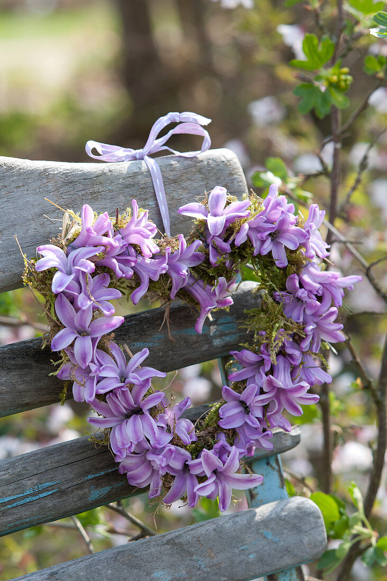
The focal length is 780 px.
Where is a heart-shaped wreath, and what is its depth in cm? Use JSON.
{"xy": [207, 288], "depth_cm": 46.0}
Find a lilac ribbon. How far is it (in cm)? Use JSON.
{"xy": [154, 146], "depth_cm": 49.3}
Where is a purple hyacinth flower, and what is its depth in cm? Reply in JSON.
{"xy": [128, 418], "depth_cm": 43.5}
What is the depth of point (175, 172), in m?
0.486
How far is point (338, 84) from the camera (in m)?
0.571
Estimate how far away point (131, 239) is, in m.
0.436
